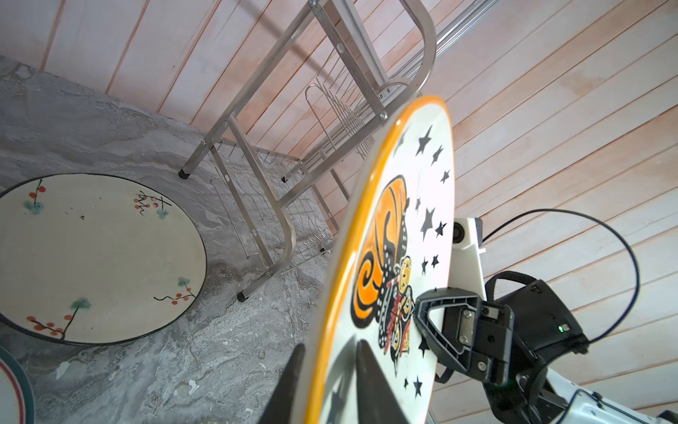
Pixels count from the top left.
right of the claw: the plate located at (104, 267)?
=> no
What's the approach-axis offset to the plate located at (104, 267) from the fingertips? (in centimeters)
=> The plate located at (104, 267) is 15.6 centimeters ahead.
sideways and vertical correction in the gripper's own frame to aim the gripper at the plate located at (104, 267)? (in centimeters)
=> It's 25.2 centimeters to the left and 7.6 centimeters down in the gripper's frame.
